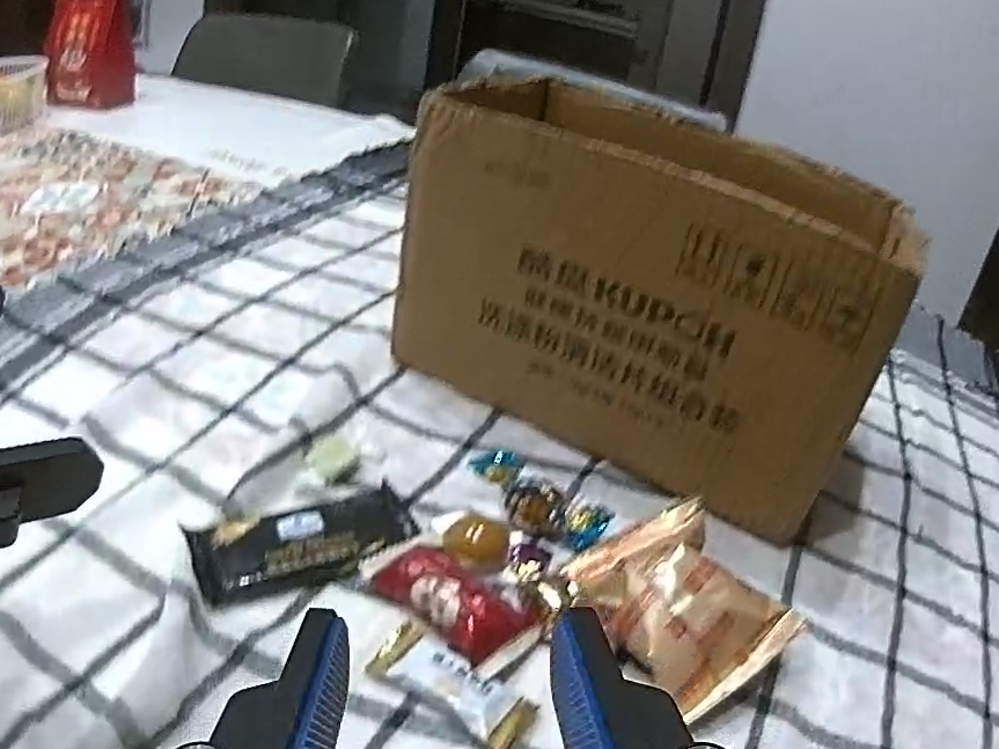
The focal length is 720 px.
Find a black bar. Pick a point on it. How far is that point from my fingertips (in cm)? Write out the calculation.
Where the fingertips would meet: pixel (455, 631), depth ~ 12.9 cm
Black bar: pixel (301, 542), depth ~ 27.6 cm
Ahead = object depth - fingertip depth = 27.6 - 12.9 = 14.7 cm
Right of the fingertips ~ -6.0 cm
Down from the fingertips ~ 0.6 cm
Distance = sqrt(ahead**2 + right**2 + down**2) = sqrt(14.7**2 + (-6.0)**2 + 0.6**2) = 15.9 cm
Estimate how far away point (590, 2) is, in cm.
330.3
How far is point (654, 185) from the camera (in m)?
0.266
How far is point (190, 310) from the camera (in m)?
0.424
